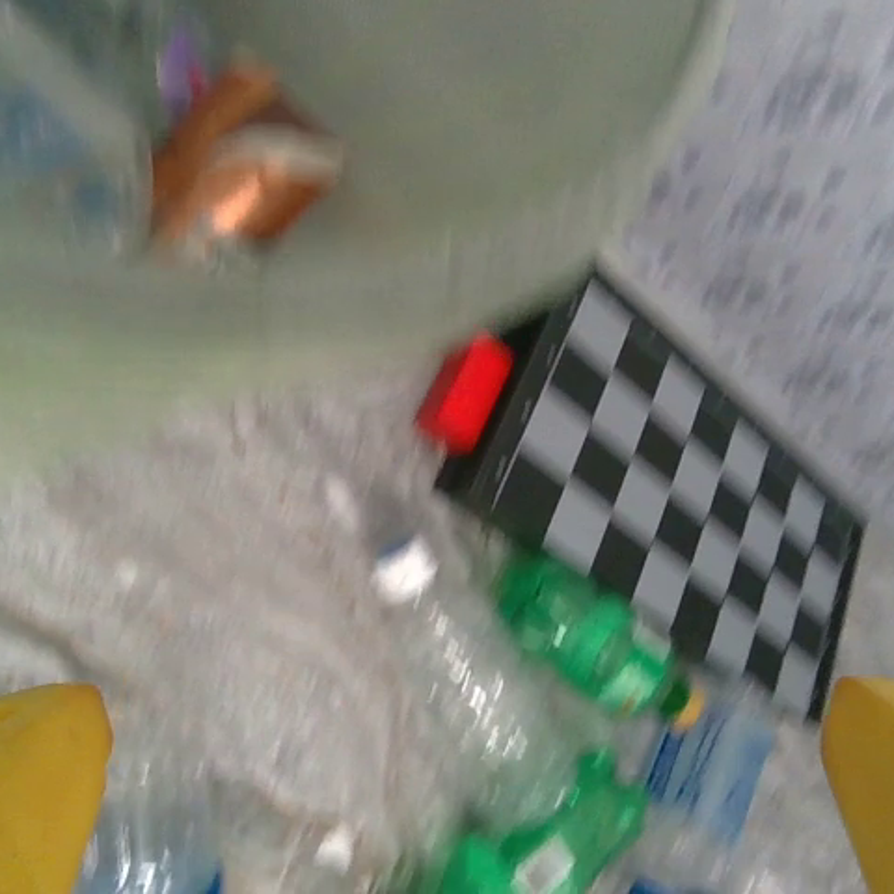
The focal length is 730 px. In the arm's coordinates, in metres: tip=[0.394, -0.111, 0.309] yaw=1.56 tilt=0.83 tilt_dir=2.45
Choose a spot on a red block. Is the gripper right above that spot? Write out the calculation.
Red block: pixel (474, 373)
Going straight down, the gripper lands at: (102, 612)
Offset right in the image ≈ 0.182 m
Offset up in the image ≈ 0.130 m
Image right, in the arm's axes = (cos(yaw), sin(yaw)) = (cos(1.56), sin(1.56)) = (0.011, 1.000)
Image up, in the arm's axes = (-sin(yaw), cos(yaw)) = (-1.000, 0.011)
Move = offset right × image right + offset up × image up = 0.182 × (0.011, 1.000) + 0.130 × (-1.000, 0.011) = (-0.128, 0.183) m
Goal = tip + move = (0.394, -0.111) + (-0.128, 0.183) = (0.266, 0.072) m
Length of the move = √((-0.128)² + 0.183²) = 0.223 m
Lined up (within 0.02 m)? 0.223 ≥ 0.02, so no
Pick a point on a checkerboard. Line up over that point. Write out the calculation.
Checkerboard: pixel (619, 460)
Going straight down, the gripper lands at: (102, 612)
Offset right in the image ≈ 0.286 m
Offset up in the image ≈ 0.087 m
Image right, in the arm's axes = (cos(yaw), sin(yaw)) = (cos(1.56), sin(1.56)) = (0.011, 1.000)
Image up, in the arm's axes = (-sin(yaw), cos(yaw)) = (-1.000, 0.011)
Move = offset right × image right + offset up × image up = 0.286 × (0.011, 1.000) + 0.087 × (-1.000, 0.011) = (-0.084, 0.287) m
Goal = tip + move = (0.394, -0.111) + (-0.084, 0.287) = (0.310, 0.176) m
Length of the move = √((-0.084)² + 0.287²) = 0.299 m
Lined up before the move (within 0.02 m)? 0.299 ≥ 0.02, so no
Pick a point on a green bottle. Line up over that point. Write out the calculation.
Green bottle: pixel (565, 623)
Going straight down, the gripper lands at: (102, 612)
Offset right in the image ≈ 0.230 m
Offset up in the image ≈ -0.011 m
Image right, in the arm's axes = (cos(yaw), sin(yaw)) = (cos(1.56), sin(1.56)) = (0.011, 1.000)
Image up, in the arm's axes = (-sin(yaw), cos(yaw)) = (-1.000, 0.011)
Move = offset right × image right + offset up × image up = 0.230 × (0.011, 1.000) + (-0.011) × (-1.000, 0.011) = (0.014, 0.230) m
Goal = tip + move = (0.394, -0.111) + (0.014, 0.230) = (0.408, 0.119) m
Length of the move = √(0.014² + 0.230²) = 0.230 m
Lined up before the move (within 0.02 m)? 0.230 ≥ 0.02, so no
